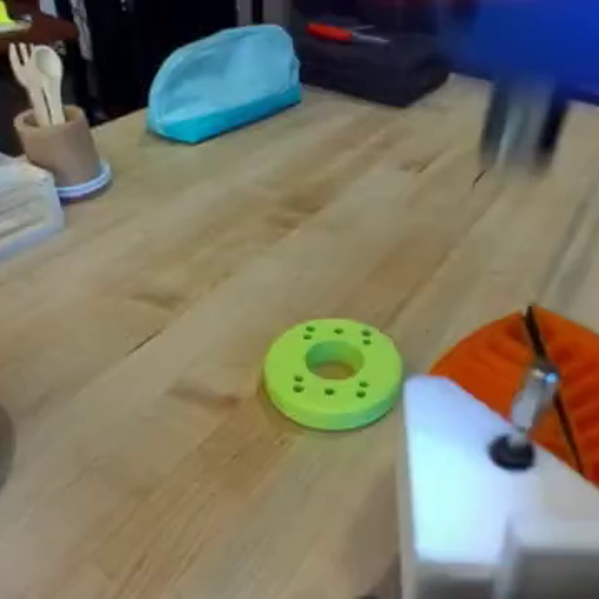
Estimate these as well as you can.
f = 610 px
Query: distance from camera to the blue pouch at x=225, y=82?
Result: 70.1 centimetres
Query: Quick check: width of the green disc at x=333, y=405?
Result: 8.4 centimetres
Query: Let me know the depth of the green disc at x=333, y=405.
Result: 36.0 centimetres
